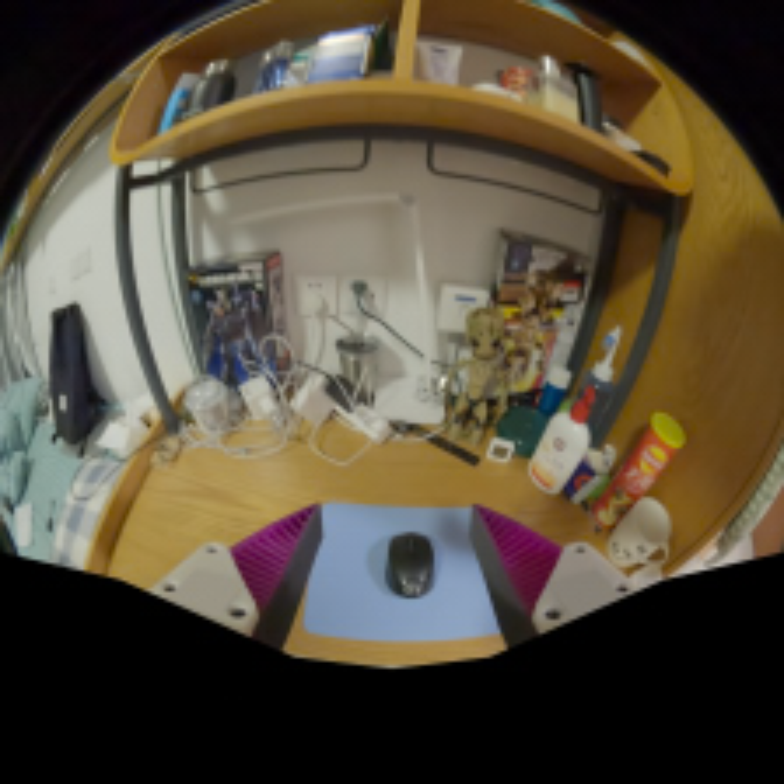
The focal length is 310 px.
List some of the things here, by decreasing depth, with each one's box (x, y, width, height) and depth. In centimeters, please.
wooden figurine: [444, 308, 64, 136]; 55.3 cm
white power strip: [336, 406, 56, 38]; 55.0 cm
white glue bottle: [528, 385, 67, 109]; 41.5 cm
black computer mouse: [385, 532, 49, 66]; 33.5 cm
blue mouse pad: [304, 504, 196, 136]; 32.5 cm

